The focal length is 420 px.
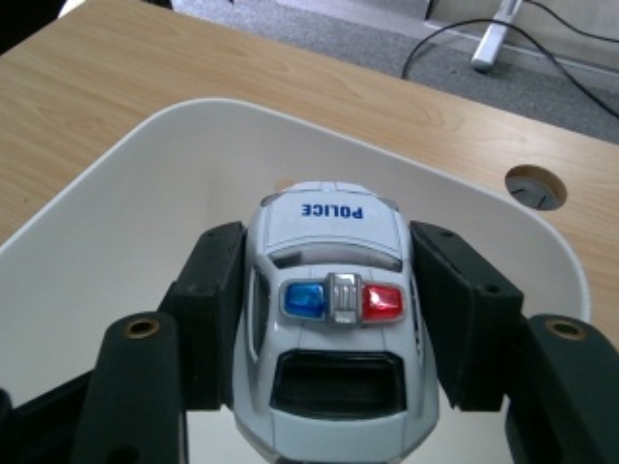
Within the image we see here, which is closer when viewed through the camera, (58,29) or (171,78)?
(171,78)

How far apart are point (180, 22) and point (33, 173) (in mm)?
248

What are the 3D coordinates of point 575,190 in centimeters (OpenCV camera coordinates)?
(22.1, -3.5, 35.9)

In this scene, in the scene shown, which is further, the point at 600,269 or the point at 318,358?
the point at 600,269

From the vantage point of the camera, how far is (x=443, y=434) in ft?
0.80

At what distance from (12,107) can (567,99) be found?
1.59 m

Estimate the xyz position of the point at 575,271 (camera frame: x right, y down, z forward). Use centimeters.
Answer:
(8.6, 1.3, 14.0)

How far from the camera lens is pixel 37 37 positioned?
1.470 feet

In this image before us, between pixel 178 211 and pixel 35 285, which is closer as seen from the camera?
pixel 35 285

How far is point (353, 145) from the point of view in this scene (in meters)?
0.17

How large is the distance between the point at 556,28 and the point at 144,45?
1.78 m

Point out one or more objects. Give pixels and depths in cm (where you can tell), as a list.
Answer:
- red-and-blue roof light bar (345, 302)
- white rounded-rectangle plastic bin (120, 157): 16.7 cm

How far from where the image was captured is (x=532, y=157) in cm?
37.7

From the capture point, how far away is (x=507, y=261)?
16.6 centimetres

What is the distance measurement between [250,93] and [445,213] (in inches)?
11.57

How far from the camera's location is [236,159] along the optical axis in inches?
8.11

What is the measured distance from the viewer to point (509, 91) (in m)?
1.45

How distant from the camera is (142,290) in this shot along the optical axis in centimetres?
22.0
